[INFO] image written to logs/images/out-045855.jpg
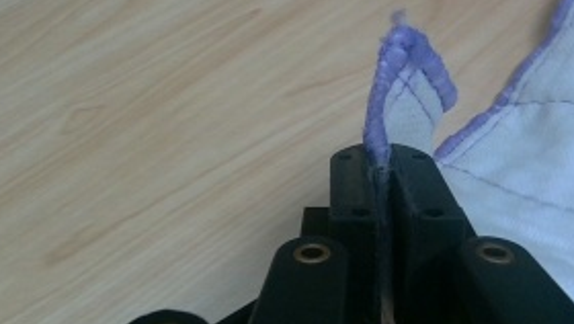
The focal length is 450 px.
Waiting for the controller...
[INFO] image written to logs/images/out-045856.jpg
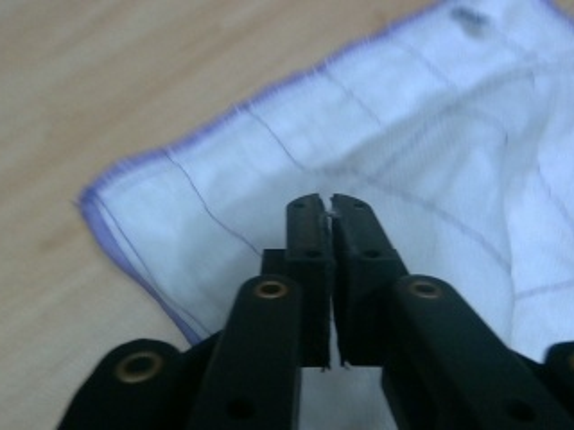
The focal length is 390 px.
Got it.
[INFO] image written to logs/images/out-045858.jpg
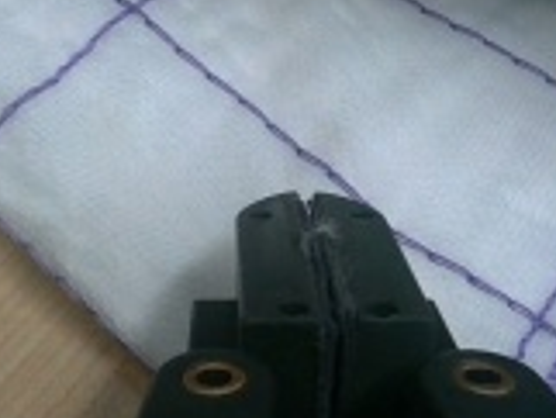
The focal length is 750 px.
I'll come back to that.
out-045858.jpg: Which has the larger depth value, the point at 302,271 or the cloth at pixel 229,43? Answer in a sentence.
Comparing the point at 302,271 with the cloth at pixel 229,43, the object at greater depth is the cloth at pixel 229,43.
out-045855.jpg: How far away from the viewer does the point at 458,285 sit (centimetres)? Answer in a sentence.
The point at 458,285 appears at a camera distance of 6.9 cm.
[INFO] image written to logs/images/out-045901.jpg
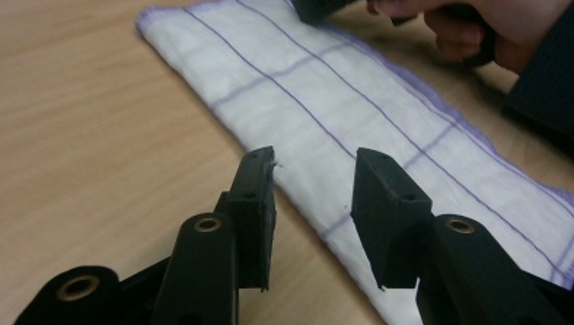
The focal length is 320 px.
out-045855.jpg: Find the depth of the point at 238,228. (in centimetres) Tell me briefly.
The point at 238,228 sits 17.4 cm from the camera.
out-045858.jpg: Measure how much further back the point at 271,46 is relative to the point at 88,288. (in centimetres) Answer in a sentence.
With the point at 88,288 set to zero depth, the point at 271,46 sits at 3.4 cm.
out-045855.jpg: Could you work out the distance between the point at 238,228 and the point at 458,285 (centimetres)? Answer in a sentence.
The distance of the point at 238,228 from the point at 458,285 is about 11.4 cm.
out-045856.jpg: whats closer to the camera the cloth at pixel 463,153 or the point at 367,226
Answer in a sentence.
For the cloth at pixel 463,153 versus the point at 367,226, closer to the camera is the point at 367,226.
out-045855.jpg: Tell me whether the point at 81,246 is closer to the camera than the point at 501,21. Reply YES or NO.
YES
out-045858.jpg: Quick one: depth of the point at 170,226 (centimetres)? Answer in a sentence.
The z-distance from the camera to the point at 170,226 is 12.1 cm.
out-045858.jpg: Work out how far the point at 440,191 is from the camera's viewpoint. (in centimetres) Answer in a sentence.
The camera sees the point at 440,191 at a depth of 13.4 cm.
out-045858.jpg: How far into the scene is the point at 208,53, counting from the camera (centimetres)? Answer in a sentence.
The distance from the camera to the point at 208,53 is 14.3 cm.
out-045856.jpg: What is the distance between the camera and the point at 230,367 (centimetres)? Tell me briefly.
The point at 230,367 sits 5.5 cm from the camera.
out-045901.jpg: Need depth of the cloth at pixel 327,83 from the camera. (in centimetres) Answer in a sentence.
The z-distance from the camera to the cloth at pixel 327,83 is 22.2 cm.
